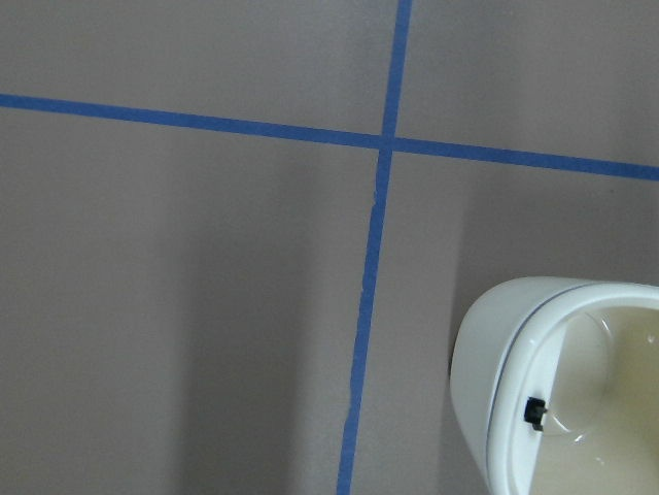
[request] How far into the scene is point <111, 117>, counting from the camera? Report lengths in metres. Just the number.
[reply] 0.362
[request] What depth does the camera see point <317, 90> at? Report lengths in metres. Just the number.
[reply] 0.354
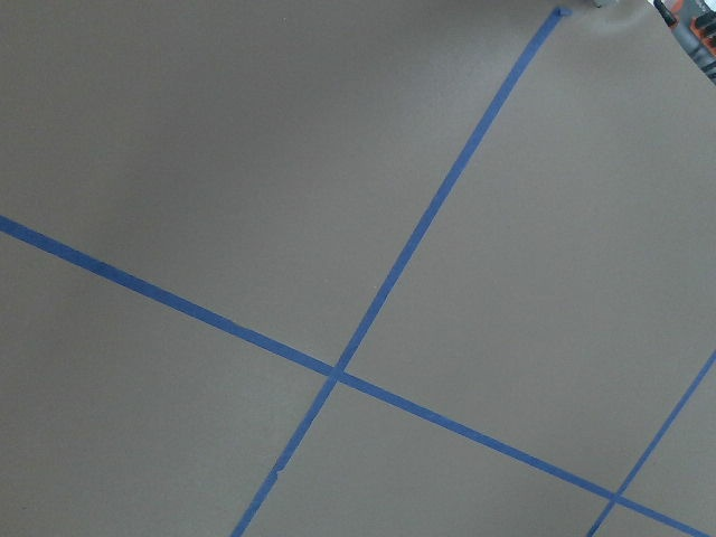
[request] How far into the scene is point <122, 31>, counting from the camera? Report lengths in metres. Just the number.
[reply] 0.335
[request] What depth does the camera see point <500, 199> at? Report lengths in metres. Just the number.
[reply] 0.449
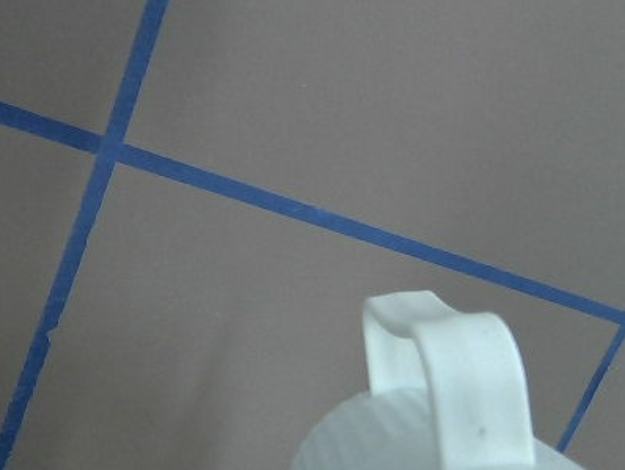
[request] How far into the scene is point <242, 230>, counting from the camera? Report lengths in metres. Just the number.
[reply] 0.399
[request] What depth does the camera see point <564, 85> at? Report lengths in metres. Just the number.
[reply] 0.455
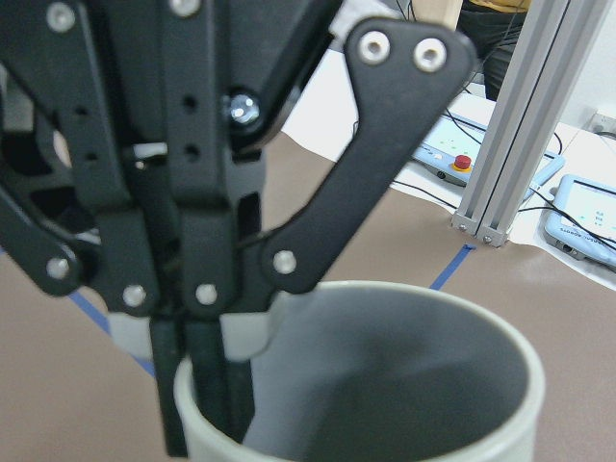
[request] How far into the scene is point <76, 312>, counting from the camera? Report lengths in metres. Just the number.
[reply] 0.439
[request] What depth does the camera see point <166, 301> at? Report lengths in metres. Just the number.
[reply] 0.109
